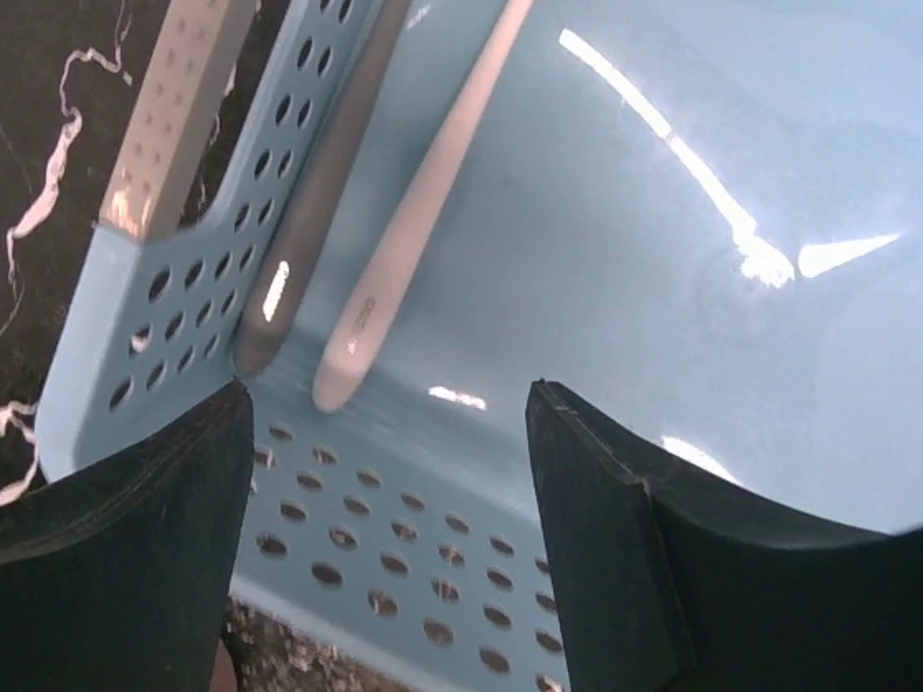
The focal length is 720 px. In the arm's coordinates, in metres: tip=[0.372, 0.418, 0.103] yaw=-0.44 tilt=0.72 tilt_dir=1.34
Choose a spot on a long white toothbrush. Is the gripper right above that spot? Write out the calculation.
Long white toothbrush: at (372, 308)
Where the gripper would land: (416, 317)
Offset right in the picture ≈ -0.014 m
Offset up in the picture ≈ 0.003 m
Picture right, in the arm's axes = (cos(yaw), sin(yaw)) = (cos(-0.44), sin(-0.44)) = (0.905, -0.426)
Picture up, in the arm's axes = (-sin(yaw), cos(yaw)) = (0.426, 0.905)
Move = offset right × picture right + offset up × picture up = -0.014 × (0.905, -0.426) + 0.003 × (0.426, 0.905) = (-0.011, 0.009) m
Goal = tip + move = (0.372, 0.418) + (-0.011, 0.009) = (0.361, 0.427) m
Distance to move = √((-0.011)² + 0.009²) = 0.014 m
Lined up (within 0.02 m)? 0.014 < 0.02, so yes
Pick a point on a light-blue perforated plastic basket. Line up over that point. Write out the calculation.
Light-blue perforated plastic basket: at (766, 236)
Where the gripper would land: (416, 317)
Offset right in the picture ≈ 0.101 m
Offset up in the picture ≈ 0.025 m
Picture right, in the arm's axes = (cos(yaw), sin(yaw)) = (cos(-0.44), sin(-0.44)) = (0.905, -0.426)
Picture up, in the arm's axes = (-sin(yaw), cos(yaw)) = (0.426, 0.905)
Move = offset right × picture right + offset up × picture up = 0.101 × (0.905, -0.426) + 0.025 × (0.426, 0.905) = (0.102, -0.020) m
Goal = tip + move = (0.372, 0.418) + (0.102, -0.020) = (0.474, 0.398) m
Distance to move = √(0.102² + (-0.020)²) = 0.104 m
Lined up to begin with (within 0.02 m)? 0.104 ≥ 0.02, so no
